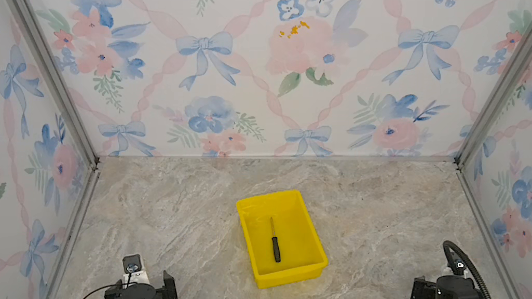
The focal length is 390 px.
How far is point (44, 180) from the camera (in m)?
1.011
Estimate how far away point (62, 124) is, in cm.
109.7
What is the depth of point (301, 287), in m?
0.957
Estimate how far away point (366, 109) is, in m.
1.124
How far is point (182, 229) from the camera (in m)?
1.061
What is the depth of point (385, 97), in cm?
109.3
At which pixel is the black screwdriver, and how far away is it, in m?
(275, 239), 1.029 m
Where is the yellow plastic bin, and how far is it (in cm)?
(303, 256), 98.8 cm
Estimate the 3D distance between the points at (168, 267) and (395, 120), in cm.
77.2
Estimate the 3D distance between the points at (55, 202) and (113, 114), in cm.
29.6
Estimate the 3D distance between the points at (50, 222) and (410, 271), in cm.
92.5
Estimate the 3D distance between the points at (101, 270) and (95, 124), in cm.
45.2
